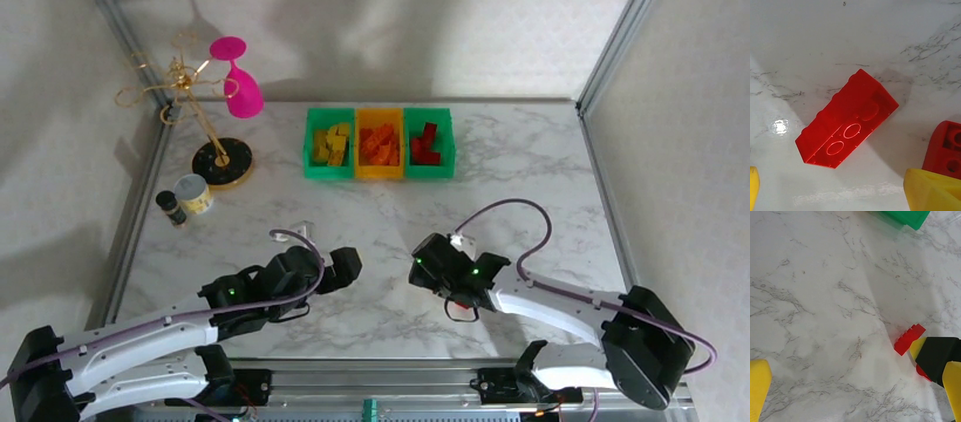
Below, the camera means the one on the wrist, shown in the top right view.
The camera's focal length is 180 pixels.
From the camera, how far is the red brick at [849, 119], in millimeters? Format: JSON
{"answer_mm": 102}
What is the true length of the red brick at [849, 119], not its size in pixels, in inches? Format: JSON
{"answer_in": 2.5}
